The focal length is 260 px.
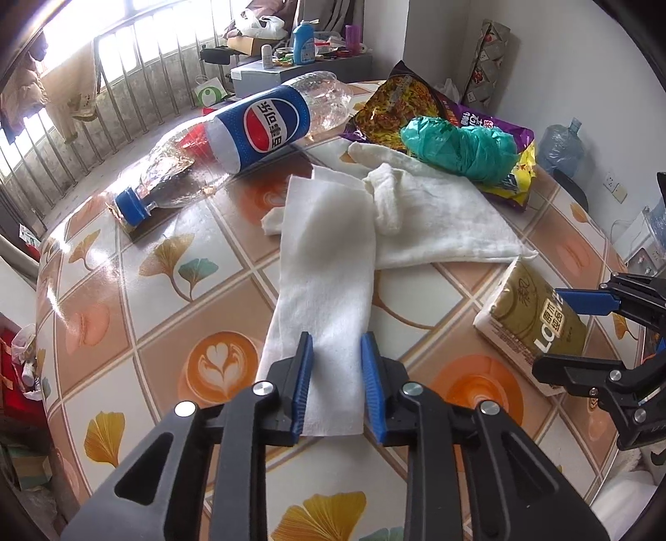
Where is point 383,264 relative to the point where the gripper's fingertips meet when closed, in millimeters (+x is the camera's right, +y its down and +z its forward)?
(31, -44, 21)

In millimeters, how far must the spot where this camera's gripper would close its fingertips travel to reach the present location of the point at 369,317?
25

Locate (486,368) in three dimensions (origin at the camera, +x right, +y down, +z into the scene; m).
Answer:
(0.086, 0.050, 0.119)

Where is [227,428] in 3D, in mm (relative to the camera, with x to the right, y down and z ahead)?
(-29, 41, 58)

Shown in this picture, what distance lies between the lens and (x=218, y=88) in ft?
4.533

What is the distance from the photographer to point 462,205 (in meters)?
0.177

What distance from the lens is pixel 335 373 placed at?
0.118 metres

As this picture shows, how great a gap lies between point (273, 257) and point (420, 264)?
0.305 ft

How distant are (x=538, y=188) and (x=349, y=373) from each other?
0.948ft

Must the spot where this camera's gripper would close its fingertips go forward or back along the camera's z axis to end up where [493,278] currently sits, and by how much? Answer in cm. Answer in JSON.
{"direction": "forward", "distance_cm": 1.9}

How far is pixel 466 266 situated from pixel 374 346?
9.3cm

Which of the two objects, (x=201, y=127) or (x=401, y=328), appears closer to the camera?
(x=401, y=328)

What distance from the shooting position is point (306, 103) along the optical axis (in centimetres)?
18.9

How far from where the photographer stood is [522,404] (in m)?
0.106

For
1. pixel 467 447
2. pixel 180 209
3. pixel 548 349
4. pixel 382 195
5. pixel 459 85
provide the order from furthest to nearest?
pixel 459 85
pixel 180 209
pixel 382 195
pixel 548 349
pixel 467 447

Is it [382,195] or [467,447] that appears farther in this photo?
[382,195]

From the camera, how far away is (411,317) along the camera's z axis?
0.448 ft

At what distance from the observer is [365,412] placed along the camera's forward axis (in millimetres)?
111

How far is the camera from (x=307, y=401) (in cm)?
11.2

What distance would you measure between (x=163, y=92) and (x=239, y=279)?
7.029 feet

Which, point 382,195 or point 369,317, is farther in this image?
point 382,195

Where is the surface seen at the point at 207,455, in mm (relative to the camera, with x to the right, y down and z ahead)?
(-38, 53, 57)

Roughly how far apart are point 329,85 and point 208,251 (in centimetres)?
19.8

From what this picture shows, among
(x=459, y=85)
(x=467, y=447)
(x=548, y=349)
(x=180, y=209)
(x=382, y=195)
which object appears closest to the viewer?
(x=467, y=447)

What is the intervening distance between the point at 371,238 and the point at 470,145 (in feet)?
0.414

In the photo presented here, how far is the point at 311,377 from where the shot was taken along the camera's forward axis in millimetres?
118

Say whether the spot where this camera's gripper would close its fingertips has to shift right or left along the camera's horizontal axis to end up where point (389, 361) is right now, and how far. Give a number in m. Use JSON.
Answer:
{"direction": "right", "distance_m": 0.023}
